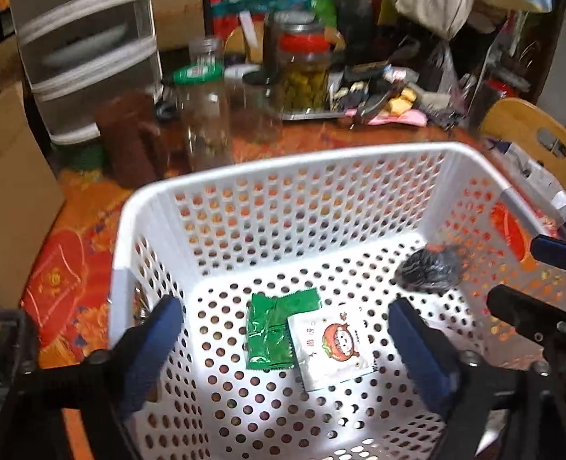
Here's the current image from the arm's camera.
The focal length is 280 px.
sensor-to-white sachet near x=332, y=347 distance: 21.0 cm
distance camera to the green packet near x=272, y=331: 22.4 cm
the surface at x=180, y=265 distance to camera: 22.7 cm
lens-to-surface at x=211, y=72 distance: 28.1 cm
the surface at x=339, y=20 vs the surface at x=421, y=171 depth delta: 56.1 cm
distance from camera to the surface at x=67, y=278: 26.4 cm
